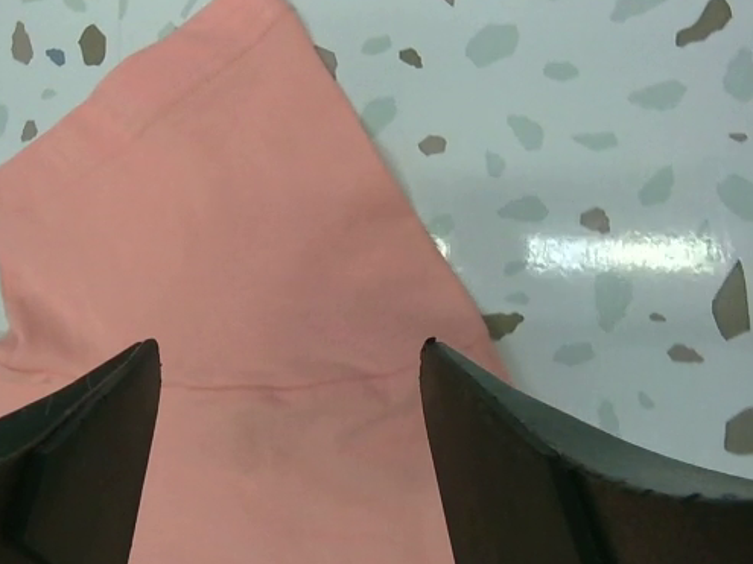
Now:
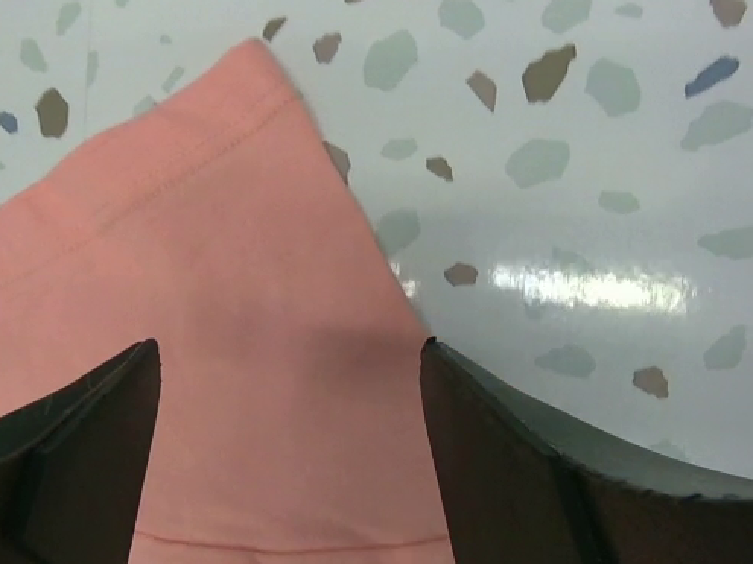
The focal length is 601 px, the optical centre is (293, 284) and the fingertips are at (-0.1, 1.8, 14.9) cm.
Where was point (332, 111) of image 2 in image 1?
[320, 19]
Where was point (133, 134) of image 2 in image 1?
[158, 55]
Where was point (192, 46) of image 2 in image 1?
out of view
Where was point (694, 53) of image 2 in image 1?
out of view
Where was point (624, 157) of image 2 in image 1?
[563, 33]
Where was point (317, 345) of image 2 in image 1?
[318, 215]
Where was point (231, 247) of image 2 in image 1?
[243, 140]
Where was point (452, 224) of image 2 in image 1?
[423, 105]
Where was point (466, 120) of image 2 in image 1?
[430, 16]
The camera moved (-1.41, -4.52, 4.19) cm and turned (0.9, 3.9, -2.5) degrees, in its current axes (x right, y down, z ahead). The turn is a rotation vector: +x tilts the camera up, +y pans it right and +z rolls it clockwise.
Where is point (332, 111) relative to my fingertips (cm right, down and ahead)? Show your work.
Match in image 1: (320, 19)
Lens distortion: small
With the camera's turn undone = (320, 19) rotated by (-0.9, -3.9, 2.5) degrees = (290, 31)
Shift in y = 31 − 111 = -80 px
Pixels from centre = 31 − 284 = -253 px
Depth = (focal length × move down − pixels from centre × move ahead) ÷ shift = (601 × (-4.52) − (-253) × 4.19) ÷ (-80) = (-2716.52 − (-1060.07)) ÷ (-80) = -1656.45 ÷ (-80) = 20.7 cm
Right of the camera = (x − centre x) × depth ÷ focal length = (332 − 293) × 20.7 ÷ 601 = 1.3 cm
Down from the camera = (y − centre y) × depth ÷ focal length = (111 − 284) × 20.7 ÷ 601 = -6.0 cm
Offset = (right, down, depth) − fingertips = (1.3, -6.0, 20.7) − (-0.1, 1.8, 14.9) = (1.4, -7.8, 5.8) cm
Between the fingers? no
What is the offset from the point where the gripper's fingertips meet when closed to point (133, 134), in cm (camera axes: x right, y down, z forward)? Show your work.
Match in image 1: (158, 55)
Lens distortion: small
With the camera's turn undone = (158, 55) rotated by (-0.9, -3.9, 2.5) degrees = (125, 55)
Shift in y = 55 − 134 = -79 px
Pixels from centre = 55 − 284 = -229 px
Depth = (focal length × move down − pixels from centre × move ahead) ÷ shift = (601 × (-4.52) − (-229) × 4.19) ÷ (-79) = (-2716.52 − (-959.51)) ÷ (-79) = -1757.01 ÷ (-79) = 22.2 cm
Right of the camera = (x − centre x) × depth ÷ focal length = (133 − 293) × 22.2 ÷ 601 = -5.9 cm
Down from the camera = (y − centre y) × depth ÷ focal length = (134 − 284) × 22.2 ÷ 601 = -5.5 cm
Offset = (right, down, depth) − fingertips = (-5.9, -5.5, 22.2) − (-0.1, 1.8, 14.9) = (-5.8, -7.3, 7.3) cm
Between the fingers? no
